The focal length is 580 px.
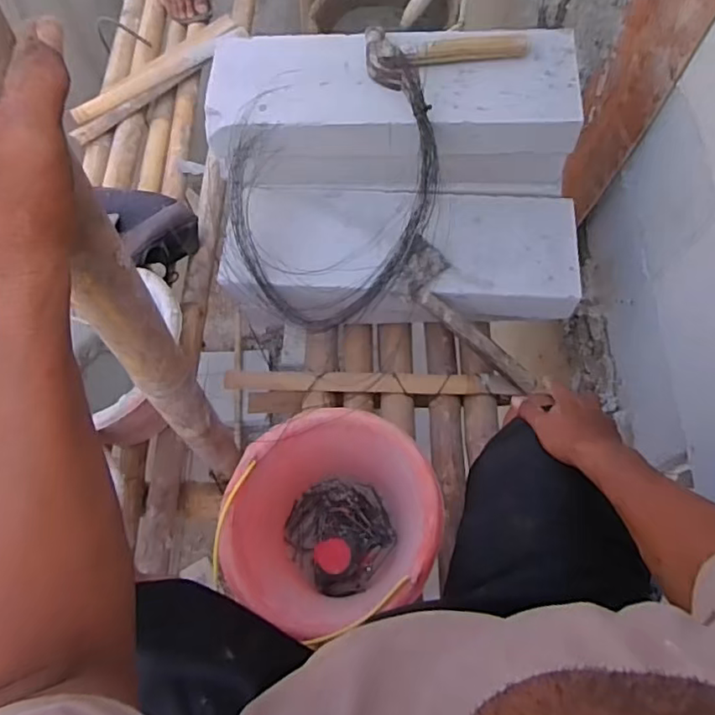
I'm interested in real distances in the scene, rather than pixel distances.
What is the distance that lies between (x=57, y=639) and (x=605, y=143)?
47.65 inches

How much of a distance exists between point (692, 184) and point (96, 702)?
96.5 cm

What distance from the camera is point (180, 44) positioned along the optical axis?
1473 millimetres

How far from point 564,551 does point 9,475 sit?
54.5 centimetres

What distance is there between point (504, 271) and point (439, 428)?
0.29 m

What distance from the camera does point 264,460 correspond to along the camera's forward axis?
0.81 m

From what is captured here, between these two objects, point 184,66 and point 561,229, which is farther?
point 184,66

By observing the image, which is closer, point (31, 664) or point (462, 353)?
point (31, 664)

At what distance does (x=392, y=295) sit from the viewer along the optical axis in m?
0.96

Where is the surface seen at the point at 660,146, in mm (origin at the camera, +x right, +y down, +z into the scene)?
(502, -349, 965)

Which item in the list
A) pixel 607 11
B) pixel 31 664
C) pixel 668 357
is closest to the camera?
pixel 31 664

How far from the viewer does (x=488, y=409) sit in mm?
1028

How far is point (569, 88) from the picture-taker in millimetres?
915

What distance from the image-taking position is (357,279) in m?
0.97

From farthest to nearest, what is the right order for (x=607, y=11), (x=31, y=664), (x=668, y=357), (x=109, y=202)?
(x=607, y=11)
(x=109, y=202)
(x=668, y=357)
(x=31, y=664)

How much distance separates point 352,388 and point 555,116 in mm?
529

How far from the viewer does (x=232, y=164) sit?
940 mm

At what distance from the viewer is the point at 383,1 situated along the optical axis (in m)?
1.24

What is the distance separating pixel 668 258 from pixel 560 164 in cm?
24.2

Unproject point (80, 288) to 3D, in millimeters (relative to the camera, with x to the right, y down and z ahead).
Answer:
(-206, -52, 434)

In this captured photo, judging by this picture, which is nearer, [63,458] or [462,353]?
[63,458]

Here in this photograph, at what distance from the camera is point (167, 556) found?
965mm

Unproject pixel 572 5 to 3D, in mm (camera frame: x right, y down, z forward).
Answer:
(500, -818, 1355)
